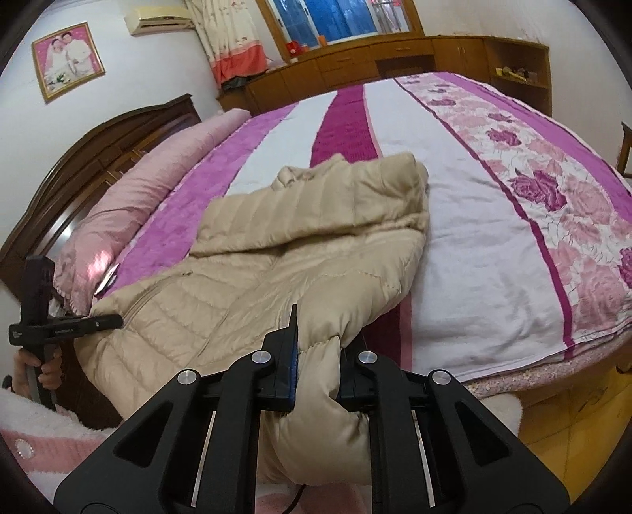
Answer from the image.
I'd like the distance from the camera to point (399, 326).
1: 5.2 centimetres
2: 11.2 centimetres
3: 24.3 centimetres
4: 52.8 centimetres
3

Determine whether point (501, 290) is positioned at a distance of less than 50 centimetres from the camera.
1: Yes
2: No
1

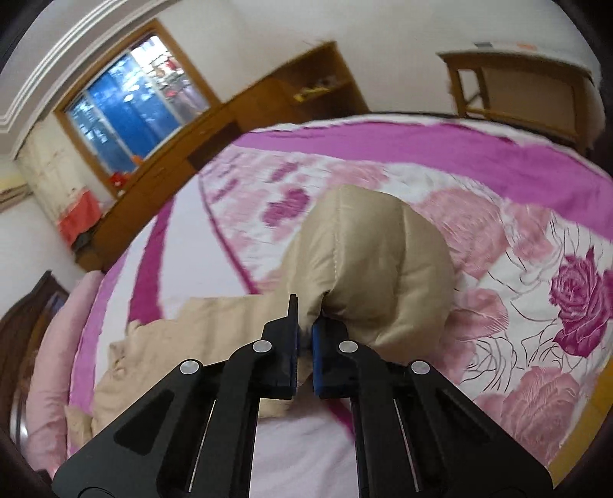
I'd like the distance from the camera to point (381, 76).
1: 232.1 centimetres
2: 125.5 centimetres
2

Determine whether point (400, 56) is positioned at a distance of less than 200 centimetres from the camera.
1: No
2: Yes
2

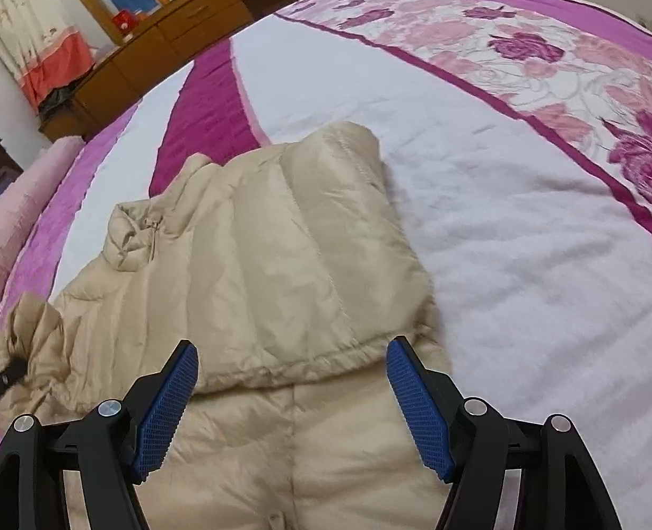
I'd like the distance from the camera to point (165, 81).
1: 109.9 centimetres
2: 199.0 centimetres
1

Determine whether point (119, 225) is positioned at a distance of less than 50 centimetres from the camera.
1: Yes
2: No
1

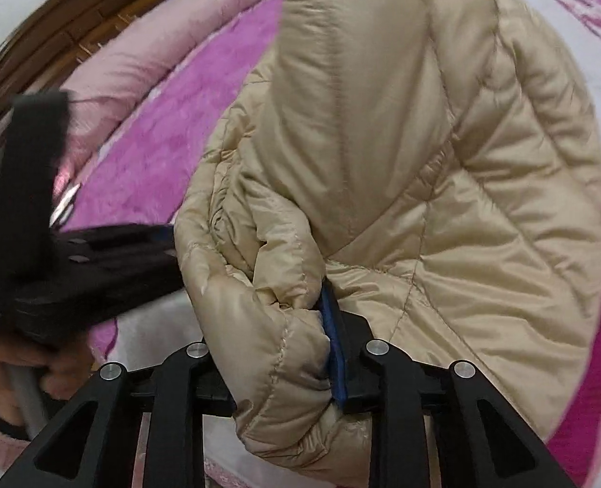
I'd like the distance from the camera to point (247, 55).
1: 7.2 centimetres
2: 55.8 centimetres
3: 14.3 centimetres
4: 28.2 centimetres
2

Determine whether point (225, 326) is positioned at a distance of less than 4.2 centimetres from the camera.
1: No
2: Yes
1

